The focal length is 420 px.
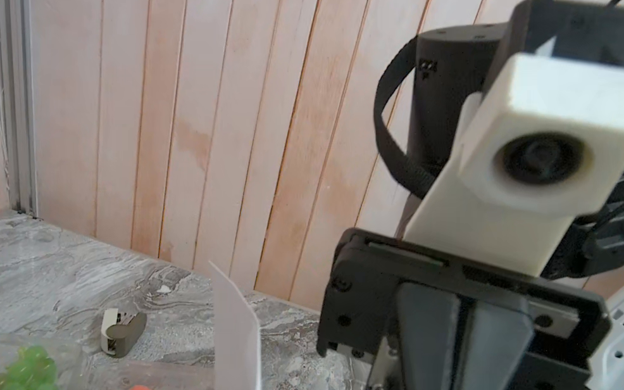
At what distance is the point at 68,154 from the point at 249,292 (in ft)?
1.247

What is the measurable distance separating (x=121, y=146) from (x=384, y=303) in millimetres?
637

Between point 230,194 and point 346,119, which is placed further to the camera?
point 230,194

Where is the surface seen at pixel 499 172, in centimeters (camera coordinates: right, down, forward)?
(5.1, -0.4, 12.9)

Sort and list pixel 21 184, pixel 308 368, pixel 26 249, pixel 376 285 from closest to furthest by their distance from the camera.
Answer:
pixel 376 285 → pixel 308 368 → pixel 26 249 → pixel 21 184

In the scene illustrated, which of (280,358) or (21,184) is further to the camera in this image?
(21,184)

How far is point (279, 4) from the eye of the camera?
2.048 feet

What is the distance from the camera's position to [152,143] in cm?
68.3

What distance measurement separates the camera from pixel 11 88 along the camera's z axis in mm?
657

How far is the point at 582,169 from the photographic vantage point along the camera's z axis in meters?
0.121

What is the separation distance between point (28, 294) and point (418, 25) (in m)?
0.595

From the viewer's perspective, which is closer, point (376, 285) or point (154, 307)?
point (376, 285)

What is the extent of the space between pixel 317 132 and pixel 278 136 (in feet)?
0.193

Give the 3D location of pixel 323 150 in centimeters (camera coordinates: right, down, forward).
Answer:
(1.2, -5.6, 65.8)

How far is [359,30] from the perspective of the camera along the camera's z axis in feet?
2.037

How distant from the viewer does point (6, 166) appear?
68.6 centimetres

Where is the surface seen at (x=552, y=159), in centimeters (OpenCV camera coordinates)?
(6.1, -0.7, 12.1)

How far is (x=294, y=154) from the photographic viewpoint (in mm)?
664

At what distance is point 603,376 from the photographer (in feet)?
1.208

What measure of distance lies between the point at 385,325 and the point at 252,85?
0.535 m

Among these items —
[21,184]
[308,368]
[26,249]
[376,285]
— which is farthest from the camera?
[21,184]

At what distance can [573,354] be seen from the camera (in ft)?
0.537

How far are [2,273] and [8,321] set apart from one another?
103 mm
